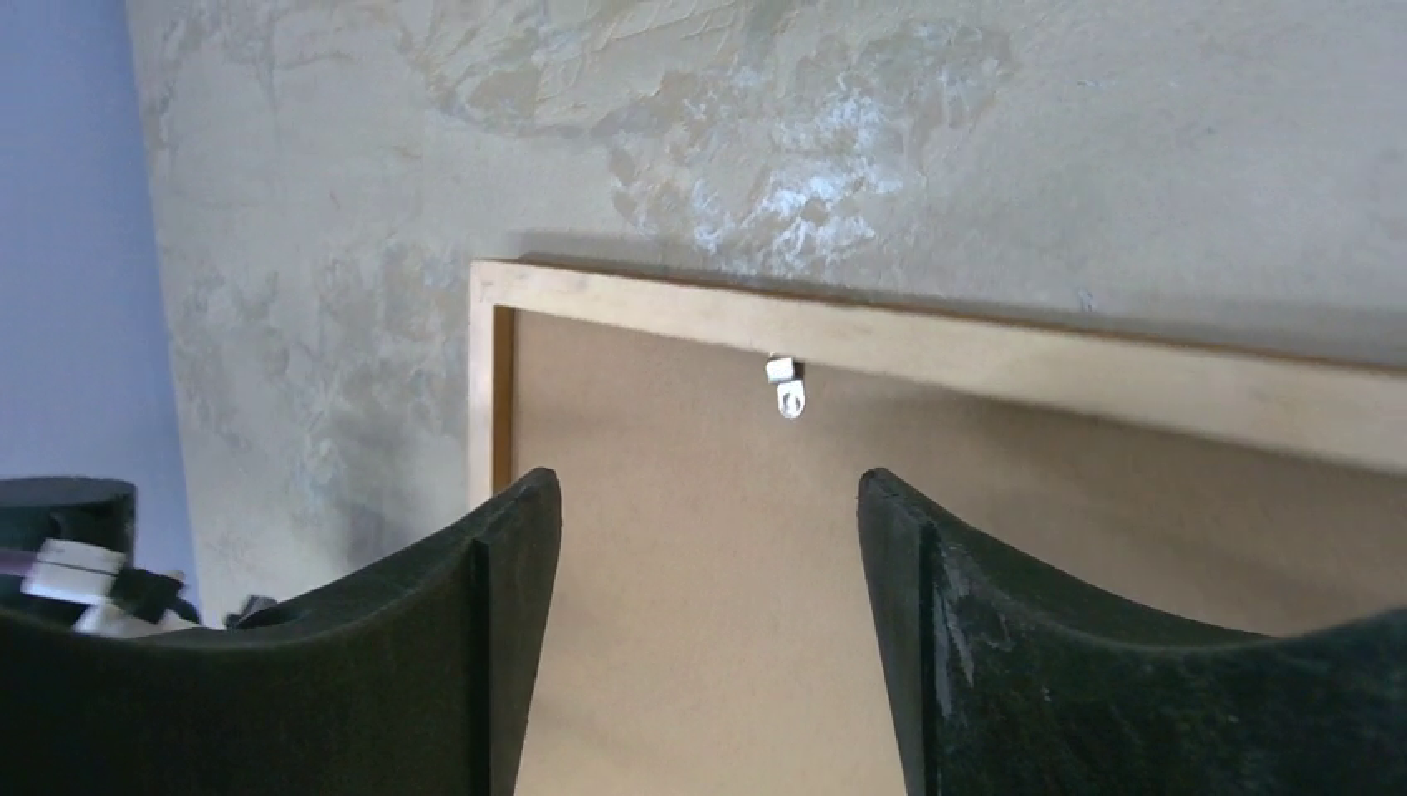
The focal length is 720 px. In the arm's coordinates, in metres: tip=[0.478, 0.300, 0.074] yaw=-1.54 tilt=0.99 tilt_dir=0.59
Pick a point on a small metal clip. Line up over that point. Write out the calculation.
Small metal clip: pixel (783, 368)
Spot straight below the gripper: (844, 449)
Error right in the picture ≈ -0.016 m
Error up in the picture ≈ 0.021 m
Picture right, in the arm's axes = (cos(yaw), sin(yaw)) = (cos(-1.54), sin(-1.54)) = (0.031, -1.000)
Picture up, in the arm's axes = (-sin(yaw), cos(yaw)) = (1.000, 0.031)
Move = error right × picture right + error up × picture up = -0.016 × (0.031, -1.000) + 0.021 × (1.000, 0.031) = (0.021, 0.017) m
Goal = tip + move = (0.478, 0.300) + (0.021, 0.017) = (0.499, 0.317) m
Length of the move = √(0.021² + 0.017²) = 0.027 m
Lined up before moving (within 0.02 m)? 0.027 ≥ 0.02, so no
